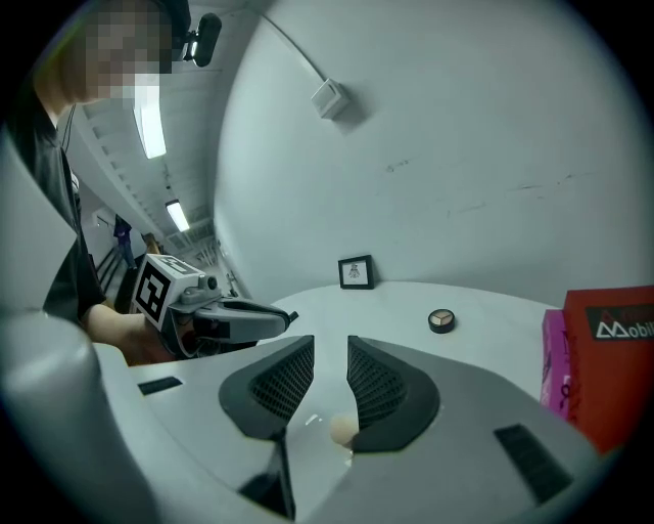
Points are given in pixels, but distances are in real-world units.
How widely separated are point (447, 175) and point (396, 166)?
0.120 meters

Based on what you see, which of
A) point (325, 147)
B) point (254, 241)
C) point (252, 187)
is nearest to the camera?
point (325, 147)

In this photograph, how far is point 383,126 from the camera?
294mm

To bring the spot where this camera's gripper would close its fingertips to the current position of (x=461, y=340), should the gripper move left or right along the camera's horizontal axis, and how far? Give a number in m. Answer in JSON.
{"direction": "right", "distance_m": 0.226}

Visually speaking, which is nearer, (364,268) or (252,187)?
(364,268)

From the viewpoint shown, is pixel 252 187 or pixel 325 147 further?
pixel 252 187

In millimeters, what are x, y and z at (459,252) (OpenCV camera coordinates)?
(319, -25, 307)

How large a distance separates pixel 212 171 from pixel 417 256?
2360 millimetres

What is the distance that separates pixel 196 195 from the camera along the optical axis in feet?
7.102

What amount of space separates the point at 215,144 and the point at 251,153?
978 mm

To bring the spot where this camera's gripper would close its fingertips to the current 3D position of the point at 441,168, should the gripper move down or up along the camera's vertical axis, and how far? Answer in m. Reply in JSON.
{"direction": "up", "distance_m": 0.258}

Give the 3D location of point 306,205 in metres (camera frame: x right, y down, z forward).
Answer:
(-0.088, -0.239, 0.622)

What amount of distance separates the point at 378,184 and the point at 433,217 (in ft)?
0.547

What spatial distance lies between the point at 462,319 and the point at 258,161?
104.9 centimetres

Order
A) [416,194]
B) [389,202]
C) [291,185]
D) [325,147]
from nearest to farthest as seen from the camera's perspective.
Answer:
[416,194] < [389,202] < [325,147] < [291,185]

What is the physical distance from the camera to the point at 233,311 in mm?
154

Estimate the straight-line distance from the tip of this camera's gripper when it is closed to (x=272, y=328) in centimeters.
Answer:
7.8

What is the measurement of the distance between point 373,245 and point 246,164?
94.3cm

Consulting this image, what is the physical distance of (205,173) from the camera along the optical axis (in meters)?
1.799

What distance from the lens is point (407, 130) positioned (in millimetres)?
266

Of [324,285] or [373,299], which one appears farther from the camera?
[324,285]

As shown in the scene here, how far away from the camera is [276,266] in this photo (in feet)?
3.799

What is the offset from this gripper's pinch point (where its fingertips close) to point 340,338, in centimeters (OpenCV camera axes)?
(3.9, 12.5, 23.5)

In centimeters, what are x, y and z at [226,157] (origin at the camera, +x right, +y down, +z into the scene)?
(-85.9, -89.9, 103.1)

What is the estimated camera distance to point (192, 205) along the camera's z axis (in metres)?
2.325

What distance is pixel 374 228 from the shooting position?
1.486 feet

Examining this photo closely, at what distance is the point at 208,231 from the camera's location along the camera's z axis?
3.350 meters
